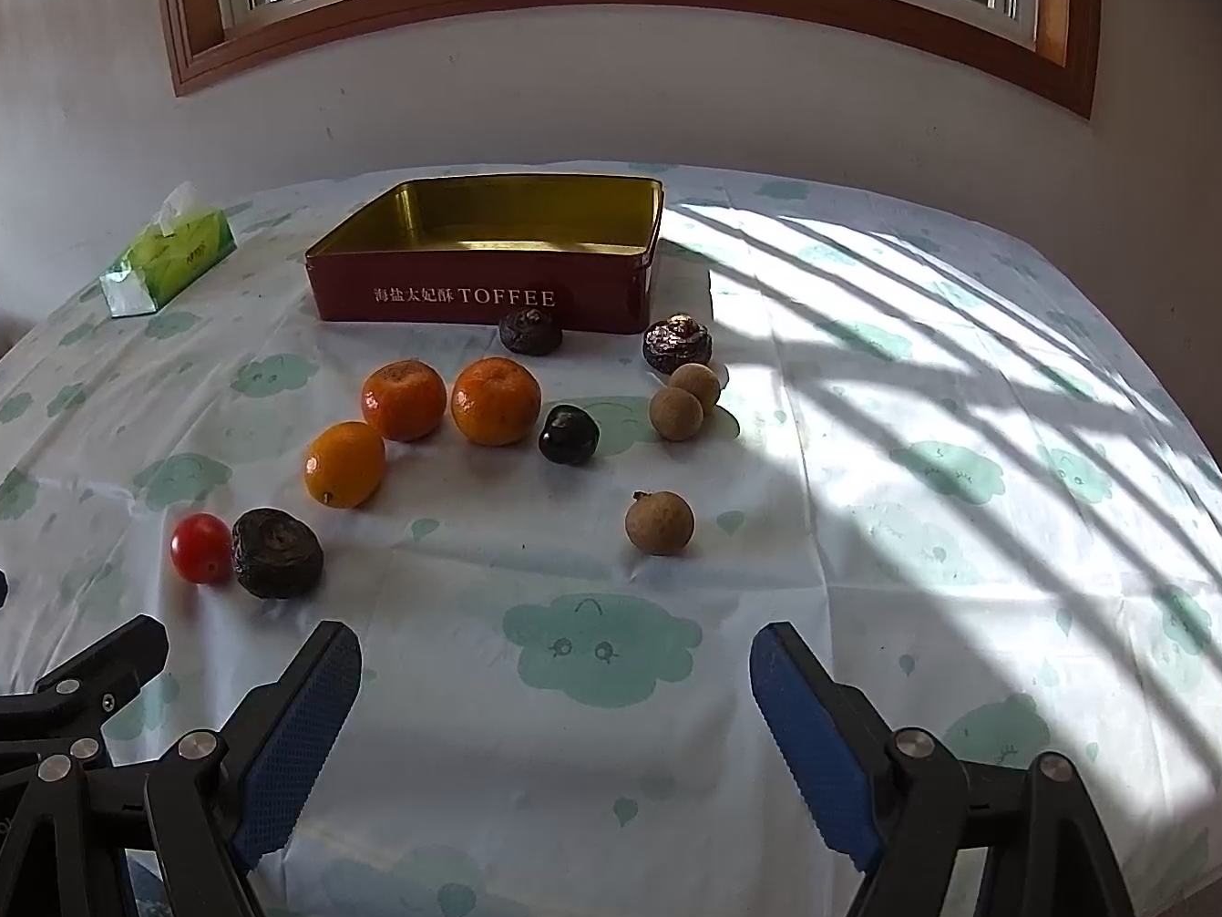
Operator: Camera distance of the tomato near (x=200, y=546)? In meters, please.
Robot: It's 0.200 m away.
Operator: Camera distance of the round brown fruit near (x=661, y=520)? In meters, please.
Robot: It's 0.202 m away.
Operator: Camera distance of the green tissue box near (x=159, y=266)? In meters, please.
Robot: It's 0.413 m away.
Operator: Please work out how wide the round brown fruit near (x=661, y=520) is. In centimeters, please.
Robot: Roughly 2.6 cm.
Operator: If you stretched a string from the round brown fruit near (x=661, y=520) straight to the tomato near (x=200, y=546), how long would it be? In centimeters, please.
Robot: I'd say 18.7 cm.
